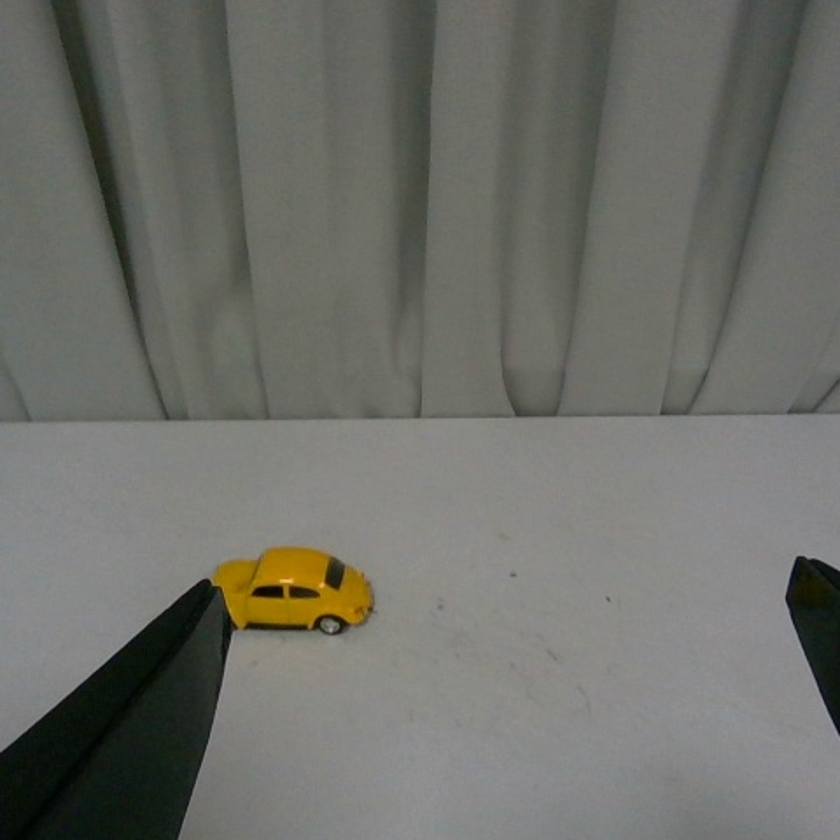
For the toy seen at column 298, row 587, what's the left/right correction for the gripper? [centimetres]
left: 7.7
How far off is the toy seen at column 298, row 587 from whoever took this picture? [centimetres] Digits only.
39.0
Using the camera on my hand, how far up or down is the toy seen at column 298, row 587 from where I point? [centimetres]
down: 20.3
